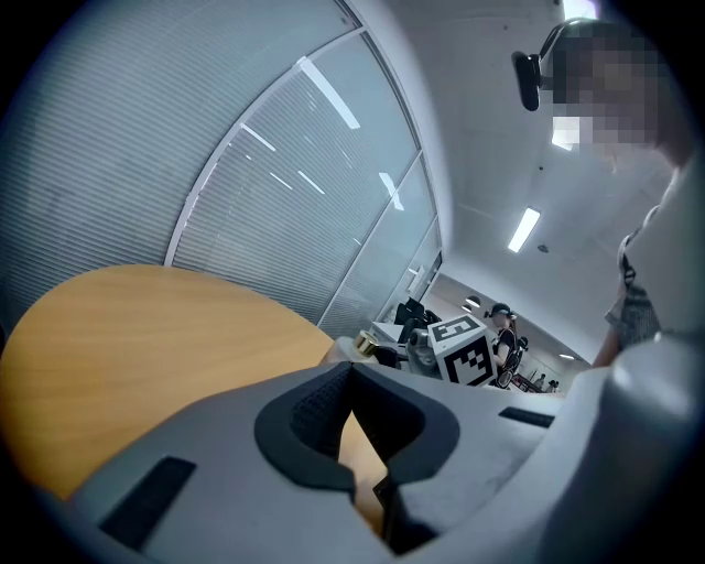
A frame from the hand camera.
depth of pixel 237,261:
0.72m
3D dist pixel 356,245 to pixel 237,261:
0.82m
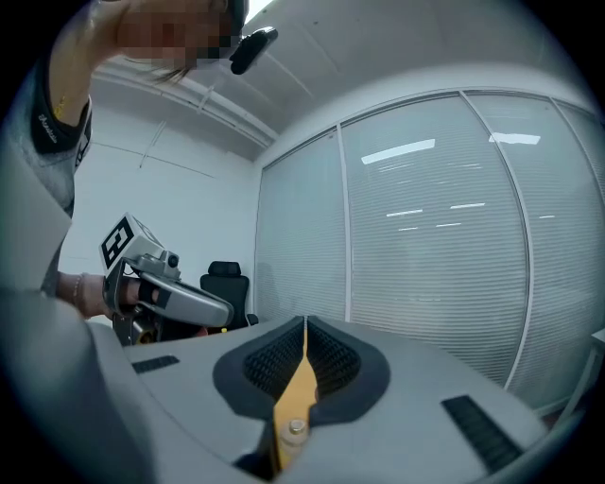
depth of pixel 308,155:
1.21m
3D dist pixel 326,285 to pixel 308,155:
1.16m
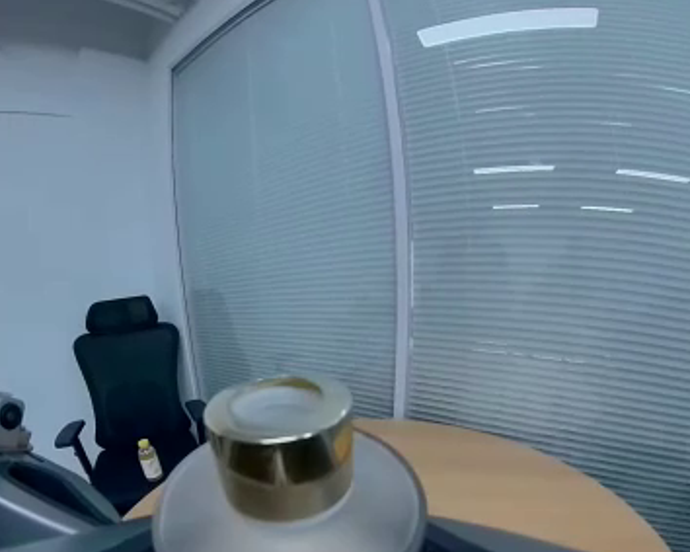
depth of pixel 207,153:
1.21m
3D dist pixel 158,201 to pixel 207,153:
0.42m
